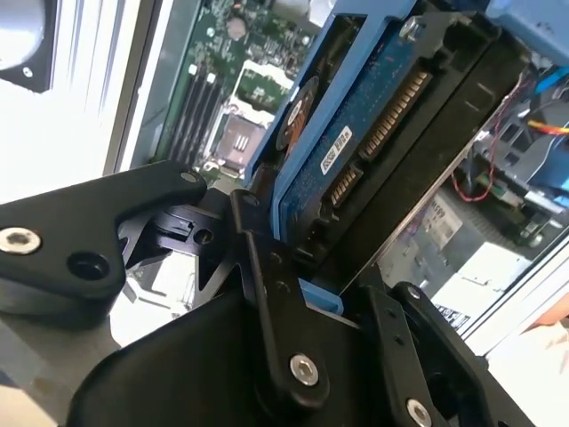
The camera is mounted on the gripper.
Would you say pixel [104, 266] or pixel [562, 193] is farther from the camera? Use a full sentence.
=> Between pixel [104, 266] and pixel [562, 193], the one lying at greater depth is pixel [562, 193].
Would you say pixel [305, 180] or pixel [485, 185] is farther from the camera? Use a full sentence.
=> Between pixel [305, 180] and pixel [485, 185], the one lying at greater depth is pixel [485, 185].
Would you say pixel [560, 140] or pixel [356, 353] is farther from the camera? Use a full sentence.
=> Between pixel [560, 140] and pixel [356, 353], the one lying at greater depth is pixel [560, 140].
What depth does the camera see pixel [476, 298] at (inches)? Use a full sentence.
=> Looking through the camera, pixel [476, 298] is about 14.7in away.
